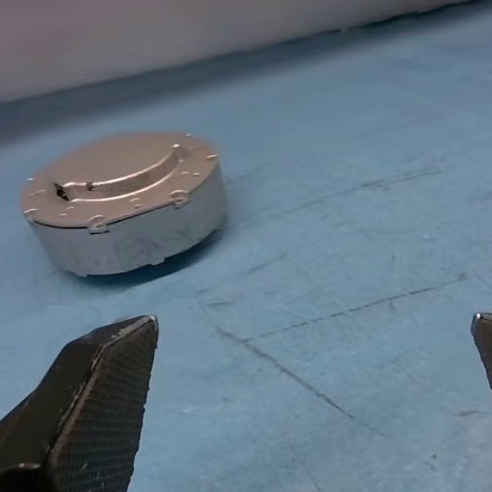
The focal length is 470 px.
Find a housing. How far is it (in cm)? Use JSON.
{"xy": [134, 233], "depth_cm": 20.1}
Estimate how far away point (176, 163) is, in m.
0.222
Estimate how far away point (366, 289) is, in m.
0.195
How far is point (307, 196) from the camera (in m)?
0.261
